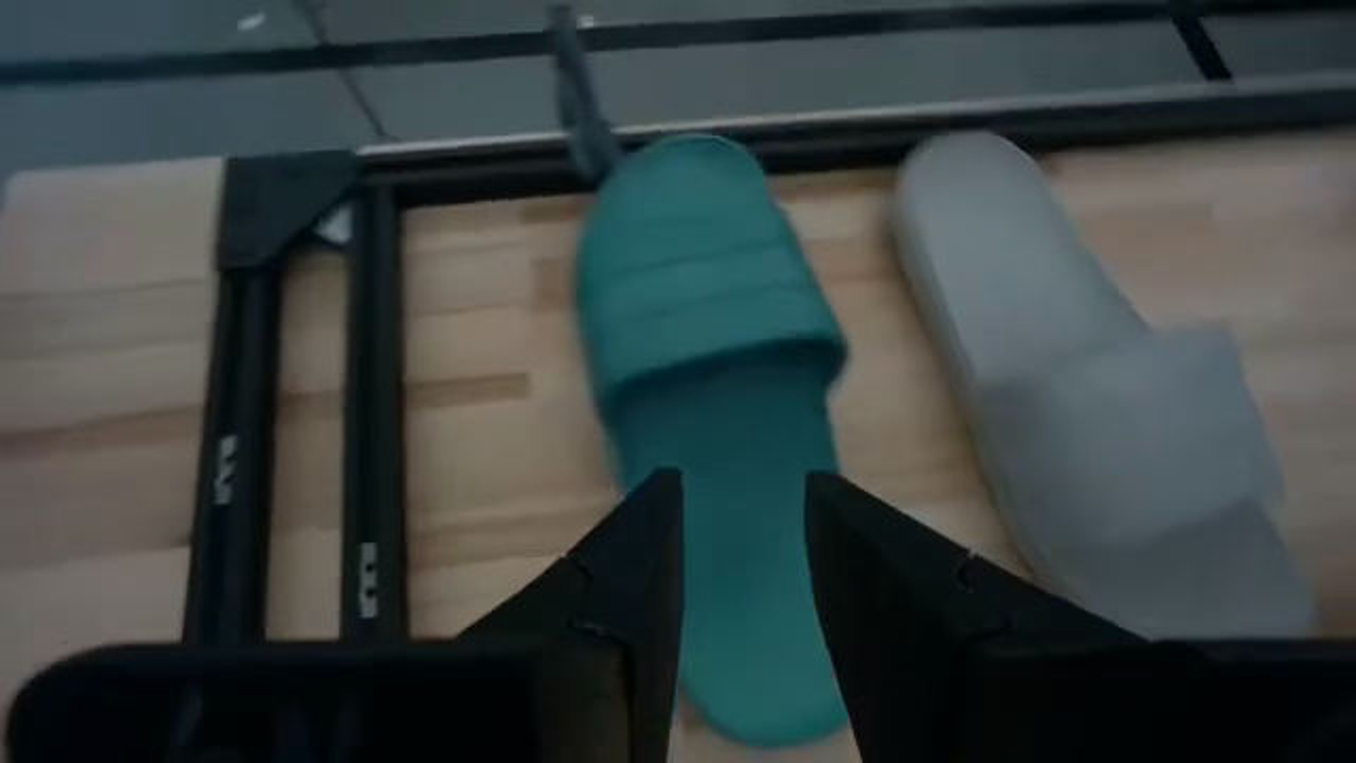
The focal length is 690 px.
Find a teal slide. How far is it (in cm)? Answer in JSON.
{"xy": [708, 327], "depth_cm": 25.6}
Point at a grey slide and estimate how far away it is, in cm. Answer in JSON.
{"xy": [1128, 463], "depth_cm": 25.8}
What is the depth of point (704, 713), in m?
0.240
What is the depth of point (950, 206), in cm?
32.9
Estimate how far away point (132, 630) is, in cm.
25.1
